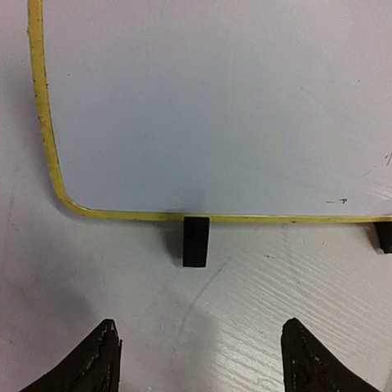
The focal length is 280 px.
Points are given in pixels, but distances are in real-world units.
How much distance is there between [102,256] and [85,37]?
0.119 metres

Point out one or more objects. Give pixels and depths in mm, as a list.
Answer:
- board (235, 106): 115 mm

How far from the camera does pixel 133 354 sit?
0.441ft

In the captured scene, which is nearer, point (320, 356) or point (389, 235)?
point (320, 356)

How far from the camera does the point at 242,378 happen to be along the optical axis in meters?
0.135

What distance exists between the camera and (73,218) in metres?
0.165

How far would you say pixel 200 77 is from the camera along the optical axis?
0.347 feet

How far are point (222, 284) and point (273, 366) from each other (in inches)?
2.37

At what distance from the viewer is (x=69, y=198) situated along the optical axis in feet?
0.461

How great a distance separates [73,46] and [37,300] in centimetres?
13.7

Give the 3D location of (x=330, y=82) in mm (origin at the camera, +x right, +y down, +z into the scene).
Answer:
(60, -51, 108)

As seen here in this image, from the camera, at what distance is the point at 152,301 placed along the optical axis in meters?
0.150

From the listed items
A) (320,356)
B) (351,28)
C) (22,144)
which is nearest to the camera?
(320,356)

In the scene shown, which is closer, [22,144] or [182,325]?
[182,325]

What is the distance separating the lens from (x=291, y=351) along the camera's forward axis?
8.2 cm

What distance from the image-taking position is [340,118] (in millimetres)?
120

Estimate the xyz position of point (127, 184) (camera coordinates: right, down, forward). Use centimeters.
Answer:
(-3.4, -0.5, 13.7)

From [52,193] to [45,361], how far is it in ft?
0.351
